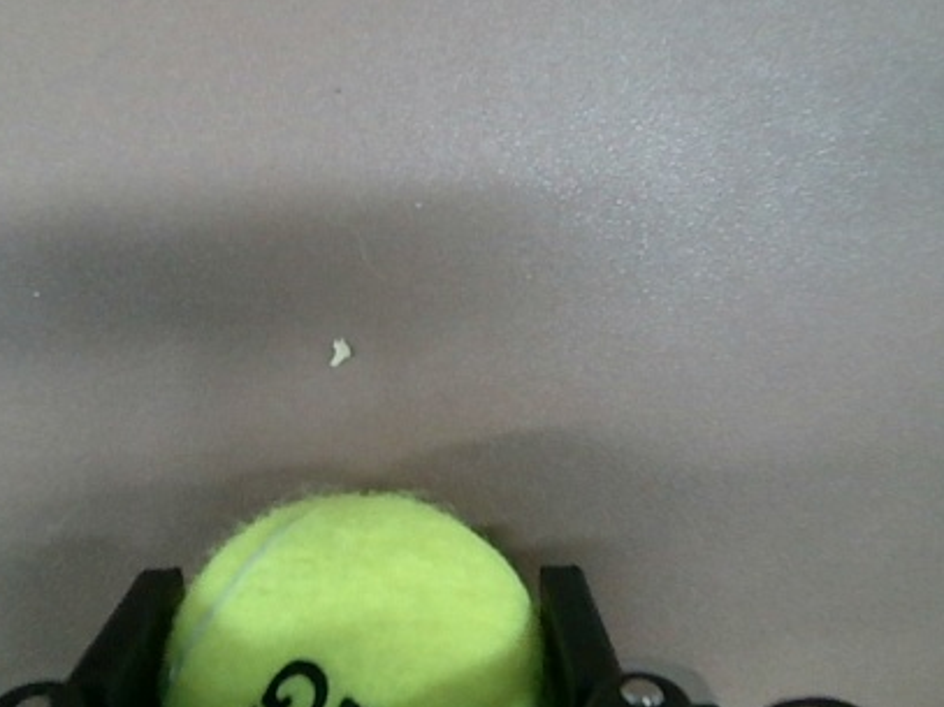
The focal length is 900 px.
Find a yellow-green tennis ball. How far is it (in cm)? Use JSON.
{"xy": [356, 673], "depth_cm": 12.0}
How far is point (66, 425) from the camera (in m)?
0.179
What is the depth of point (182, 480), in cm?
17.9
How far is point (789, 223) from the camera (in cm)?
17.4
